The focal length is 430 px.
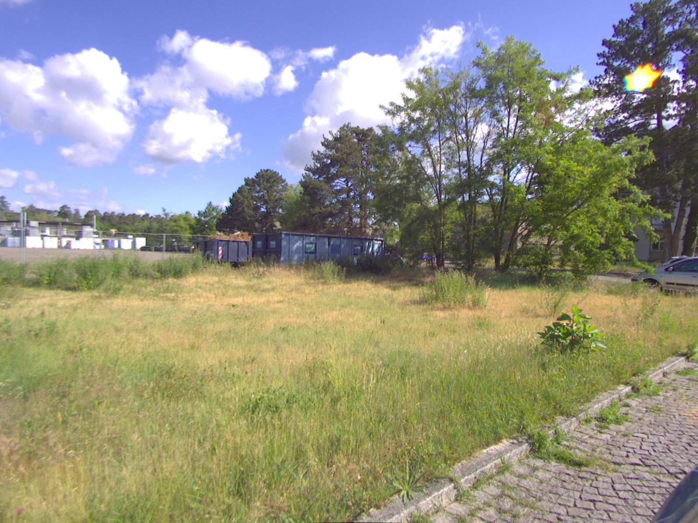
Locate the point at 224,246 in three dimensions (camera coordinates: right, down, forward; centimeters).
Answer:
(-705, -79, 2479)

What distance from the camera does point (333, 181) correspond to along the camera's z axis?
193 feet

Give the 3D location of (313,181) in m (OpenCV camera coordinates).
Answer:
(-4.67, -10.13, 56.63)

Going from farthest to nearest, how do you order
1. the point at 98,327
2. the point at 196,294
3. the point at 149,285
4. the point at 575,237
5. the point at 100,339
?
the point at 575,237, the point at 149,285, the point at 196,294, the point at 98,327, the point at 100,339

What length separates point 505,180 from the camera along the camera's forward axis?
56.3 ft

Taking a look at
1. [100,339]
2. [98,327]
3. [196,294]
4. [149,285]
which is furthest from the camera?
[149,285]

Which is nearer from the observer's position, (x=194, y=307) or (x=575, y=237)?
(x=194, y=307)

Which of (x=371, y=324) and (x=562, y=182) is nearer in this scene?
(x=371, y=324)

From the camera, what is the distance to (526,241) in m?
17.8

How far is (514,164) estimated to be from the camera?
16.5m

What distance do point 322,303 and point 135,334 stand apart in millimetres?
4696

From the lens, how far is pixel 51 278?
39.7 ft

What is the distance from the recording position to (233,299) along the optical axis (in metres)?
11.7

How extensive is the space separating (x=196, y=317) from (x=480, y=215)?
17665 millimetres

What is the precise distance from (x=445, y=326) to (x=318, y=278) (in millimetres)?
8992

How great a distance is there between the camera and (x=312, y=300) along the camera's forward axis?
37.9ft

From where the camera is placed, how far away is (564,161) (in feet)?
50.2

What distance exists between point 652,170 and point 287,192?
177 feet

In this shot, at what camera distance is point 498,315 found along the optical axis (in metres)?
9.42

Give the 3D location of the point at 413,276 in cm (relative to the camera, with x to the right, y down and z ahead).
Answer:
(248, 55, 1649)

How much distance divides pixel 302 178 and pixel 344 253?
37.7m

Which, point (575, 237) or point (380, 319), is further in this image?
point (575, 237)

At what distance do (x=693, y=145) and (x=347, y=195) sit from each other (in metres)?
41.8
